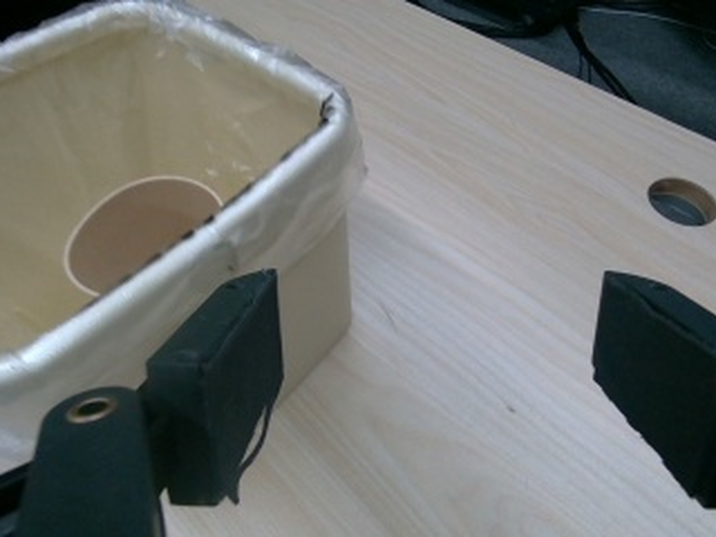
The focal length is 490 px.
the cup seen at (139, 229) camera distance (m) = 0.249
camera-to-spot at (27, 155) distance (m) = 0.247
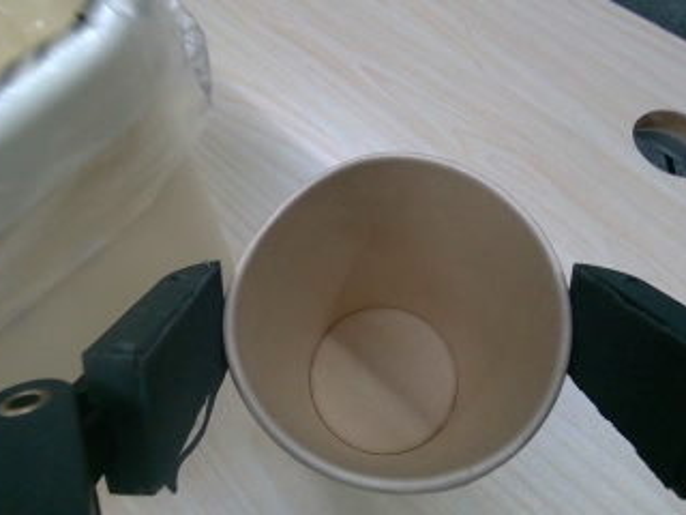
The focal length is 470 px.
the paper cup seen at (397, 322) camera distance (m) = 0.175
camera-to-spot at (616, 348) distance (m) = 0.079
